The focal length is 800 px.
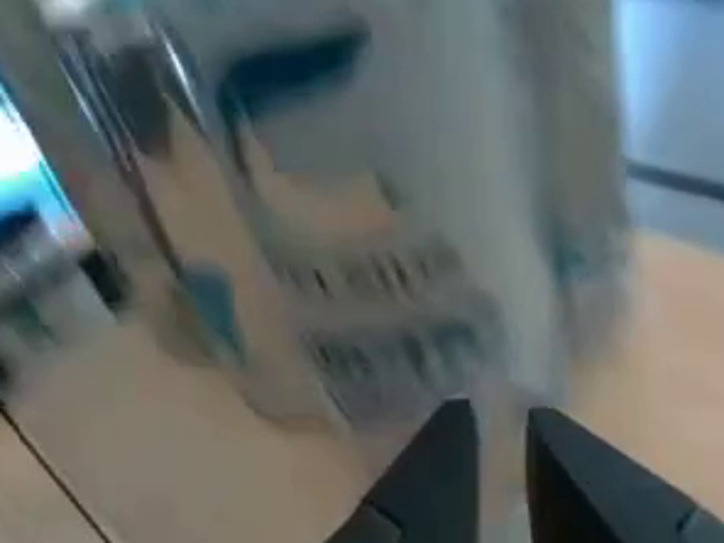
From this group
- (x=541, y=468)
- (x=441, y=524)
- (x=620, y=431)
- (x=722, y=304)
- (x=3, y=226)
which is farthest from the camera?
(x=3, y=226)

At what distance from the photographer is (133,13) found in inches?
7.06

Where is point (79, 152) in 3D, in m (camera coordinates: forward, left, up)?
(0.241, 0.081, 0.034)

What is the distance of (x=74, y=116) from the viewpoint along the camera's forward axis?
23.3 cm

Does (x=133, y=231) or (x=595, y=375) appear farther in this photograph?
(x=133, y=231)

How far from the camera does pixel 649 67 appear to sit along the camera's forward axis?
244.7 cm

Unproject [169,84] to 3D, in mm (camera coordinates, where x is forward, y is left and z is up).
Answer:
(186, 42, 42)

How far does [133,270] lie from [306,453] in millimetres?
85

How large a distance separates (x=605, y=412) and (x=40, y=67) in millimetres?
184

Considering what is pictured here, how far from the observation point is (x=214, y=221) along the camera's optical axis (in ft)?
0.681

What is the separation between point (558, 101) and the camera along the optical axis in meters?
0.189

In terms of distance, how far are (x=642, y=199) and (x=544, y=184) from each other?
1.859 metres

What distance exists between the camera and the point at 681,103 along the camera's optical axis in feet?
7.305

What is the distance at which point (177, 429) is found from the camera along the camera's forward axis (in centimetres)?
27.0

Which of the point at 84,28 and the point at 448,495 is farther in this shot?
the point at 84,28

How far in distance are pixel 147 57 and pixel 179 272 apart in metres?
0.065

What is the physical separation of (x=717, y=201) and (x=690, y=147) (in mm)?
262

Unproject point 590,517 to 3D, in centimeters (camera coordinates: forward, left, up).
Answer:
(7.2, -2.2, -2.3)

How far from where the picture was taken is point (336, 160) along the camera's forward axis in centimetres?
13.5

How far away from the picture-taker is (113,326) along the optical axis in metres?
0.327

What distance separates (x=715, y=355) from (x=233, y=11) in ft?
0.583

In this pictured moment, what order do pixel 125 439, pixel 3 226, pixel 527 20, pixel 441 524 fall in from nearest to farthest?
1. pixel 441 524
2. pixel 527 20
3. pixel 125 439
4. pixel 3 226

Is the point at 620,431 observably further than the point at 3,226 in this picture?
No
